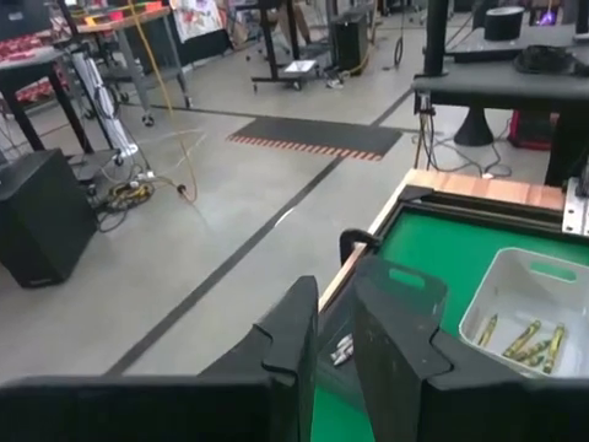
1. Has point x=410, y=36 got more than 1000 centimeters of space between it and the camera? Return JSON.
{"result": false}
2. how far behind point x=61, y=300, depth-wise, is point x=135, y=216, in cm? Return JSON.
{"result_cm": 60}
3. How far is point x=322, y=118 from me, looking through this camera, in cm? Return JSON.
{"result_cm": 350}
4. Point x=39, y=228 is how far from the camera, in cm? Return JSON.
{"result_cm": 206}
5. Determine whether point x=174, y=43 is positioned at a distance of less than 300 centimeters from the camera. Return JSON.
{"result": false}
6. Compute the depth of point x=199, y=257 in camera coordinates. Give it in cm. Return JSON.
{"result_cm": 220}
